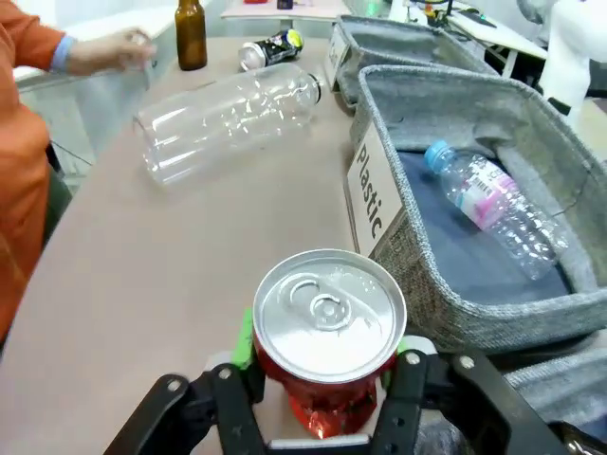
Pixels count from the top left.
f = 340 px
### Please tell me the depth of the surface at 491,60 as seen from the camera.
1682 millimetres

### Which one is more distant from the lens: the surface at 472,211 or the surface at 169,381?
the surface at 472,211

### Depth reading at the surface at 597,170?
232 millimetres

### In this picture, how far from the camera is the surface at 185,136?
311 millimetres

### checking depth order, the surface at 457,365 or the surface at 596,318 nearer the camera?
the surface at 457,365

